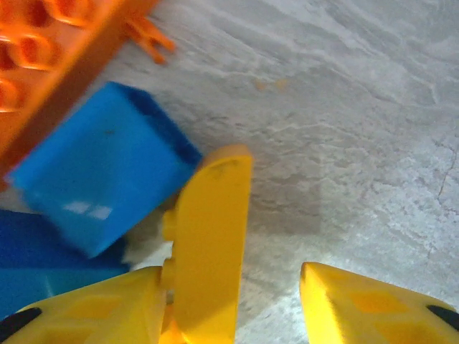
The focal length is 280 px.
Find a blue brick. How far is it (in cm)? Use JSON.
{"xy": [101, 171], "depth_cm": 7.2}
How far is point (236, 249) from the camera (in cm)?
7.9
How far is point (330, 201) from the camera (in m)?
0.108
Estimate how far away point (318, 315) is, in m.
0.076
